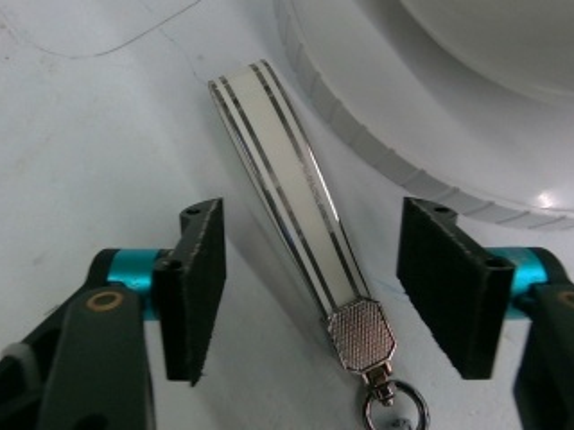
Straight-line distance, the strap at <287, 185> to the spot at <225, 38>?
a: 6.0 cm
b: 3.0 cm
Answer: a
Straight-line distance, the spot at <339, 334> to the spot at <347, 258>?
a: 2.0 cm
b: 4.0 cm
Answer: a
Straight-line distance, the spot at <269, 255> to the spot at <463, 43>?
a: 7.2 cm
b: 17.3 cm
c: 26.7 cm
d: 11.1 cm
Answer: a
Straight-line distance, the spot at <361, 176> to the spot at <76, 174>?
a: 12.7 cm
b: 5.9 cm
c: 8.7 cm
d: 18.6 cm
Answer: c
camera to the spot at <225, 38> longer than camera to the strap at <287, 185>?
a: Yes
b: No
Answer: a
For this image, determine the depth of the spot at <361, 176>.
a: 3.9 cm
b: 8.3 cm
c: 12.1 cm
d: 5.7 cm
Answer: c
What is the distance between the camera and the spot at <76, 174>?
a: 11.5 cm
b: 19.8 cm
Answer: a
